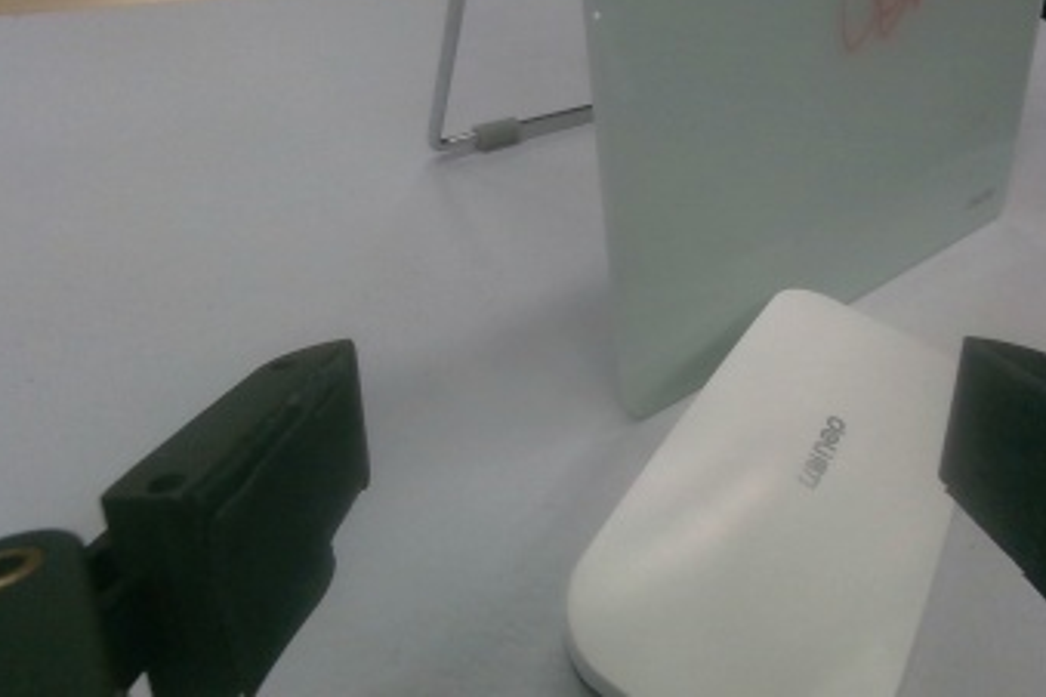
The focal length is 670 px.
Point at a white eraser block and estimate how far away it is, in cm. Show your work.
Position in the image: (754, 575)
Edge pixels: (644, 473), (935, 565)
Span in the image = sqrt((935 - 644)**2 + (565 - 473)**2) = 305 px
True span ~ 6.6 cm
Distance = focal length * true span / span in the image = 670 * 6.6 / 305 = 14.5 cm
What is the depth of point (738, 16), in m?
0.162
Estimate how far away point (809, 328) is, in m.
0.193
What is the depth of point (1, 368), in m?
0.177
